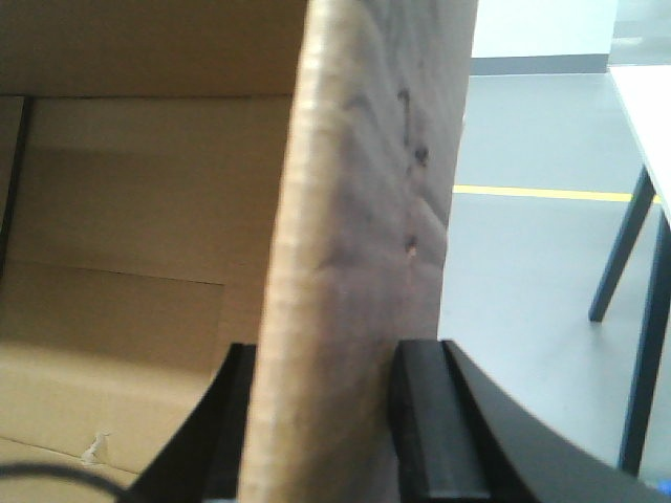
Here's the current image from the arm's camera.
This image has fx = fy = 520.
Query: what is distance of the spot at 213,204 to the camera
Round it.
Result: 35 centimetres
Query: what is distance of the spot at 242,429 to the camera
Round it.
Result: 8 centimetres
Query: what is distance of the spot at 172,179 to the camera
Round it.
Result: 36 centimetres
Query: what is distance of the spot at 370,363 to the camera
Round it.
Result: 9 centimetres
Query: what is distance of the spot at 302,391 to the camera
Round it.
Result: 7 centimetres
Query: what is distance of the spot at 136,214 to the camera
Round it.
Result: 37 centimetres
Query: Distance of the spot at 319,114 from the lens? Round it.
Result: 7 centimetres
